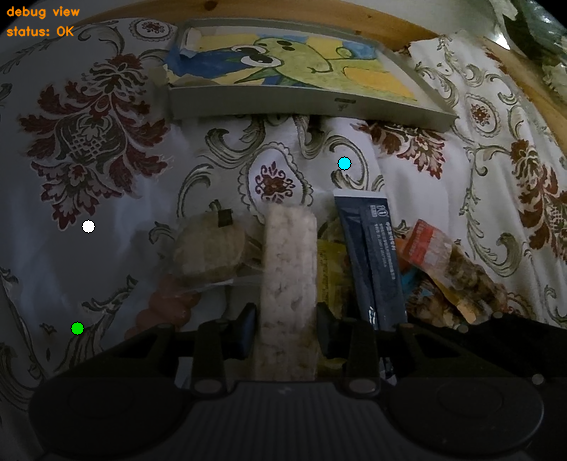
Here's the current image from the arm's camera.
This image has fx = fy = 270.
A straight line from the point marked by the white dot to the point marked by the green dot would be 7.4 centimetres long.
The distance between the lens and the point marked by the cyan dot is 22.5 centimetres.
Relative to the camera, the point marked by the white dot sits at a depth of 15.4 centimetres.
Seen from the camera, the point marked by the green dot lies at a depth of 12.8 centimetres.
